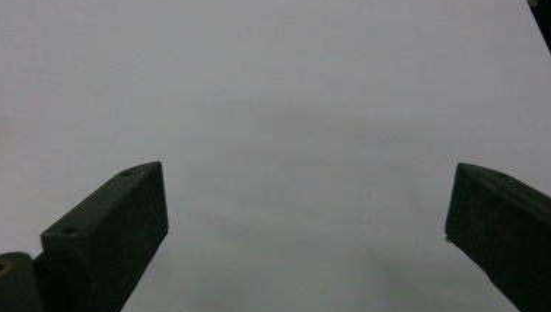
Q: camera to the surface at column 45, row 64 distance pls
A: 0.178 m
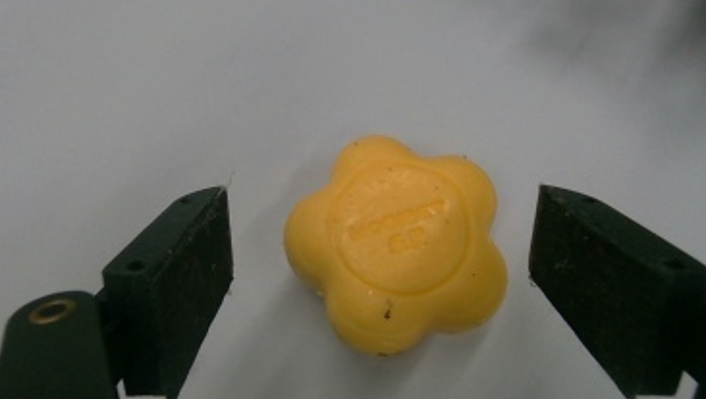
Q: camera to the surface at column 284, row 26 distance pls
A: 0.186 m
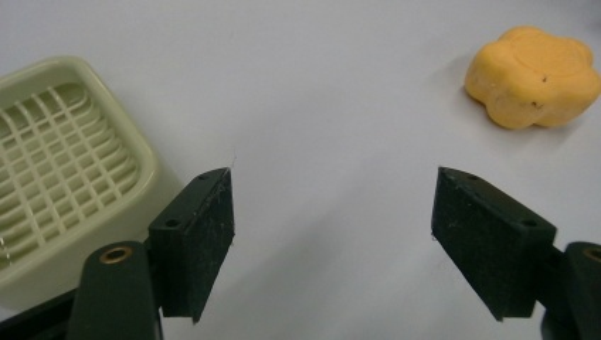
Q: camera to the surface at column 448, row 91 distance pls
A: 0.202 m
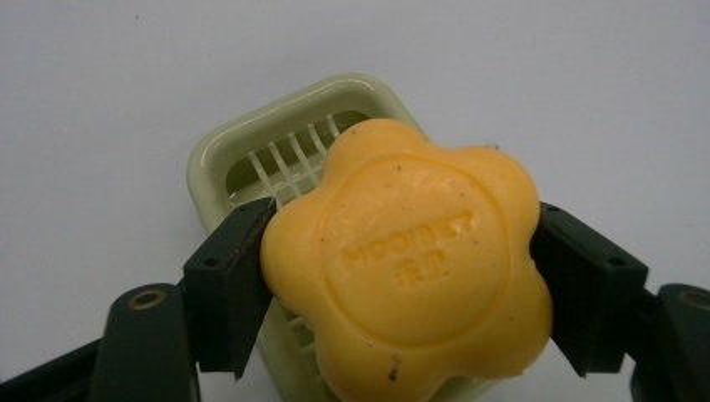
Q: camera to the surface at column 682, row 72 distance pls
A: 0.188 m
